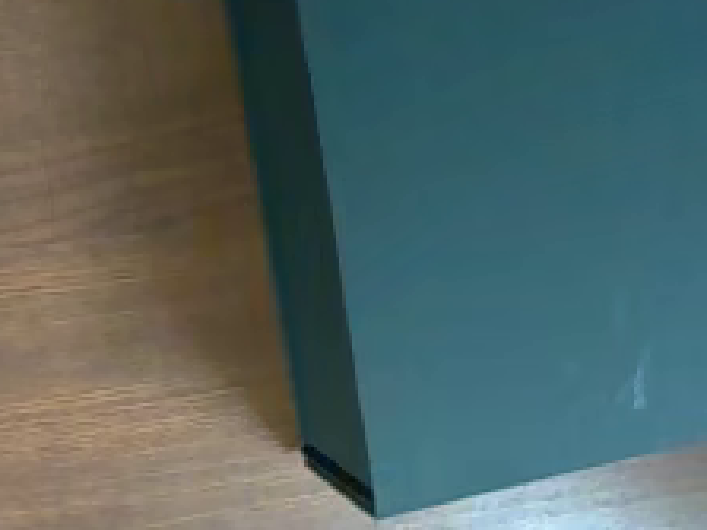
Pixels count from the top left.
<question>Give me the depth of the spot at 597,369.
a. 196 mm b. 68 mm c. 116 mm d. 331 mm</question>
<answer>d</answer>
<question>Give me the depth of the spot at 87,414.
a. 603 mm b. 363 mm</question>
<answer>b</answer>
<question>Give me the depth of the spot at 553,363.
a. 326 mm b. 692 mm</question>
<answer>a</answer>
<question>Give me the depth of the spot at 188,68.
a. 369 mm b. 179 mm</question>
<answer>a</answer>
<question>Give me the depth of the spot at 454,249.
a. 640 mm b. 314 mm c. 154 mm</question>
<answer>b</answer>
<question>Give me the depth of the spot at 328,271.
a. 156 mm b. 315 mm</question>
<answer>b</answer>
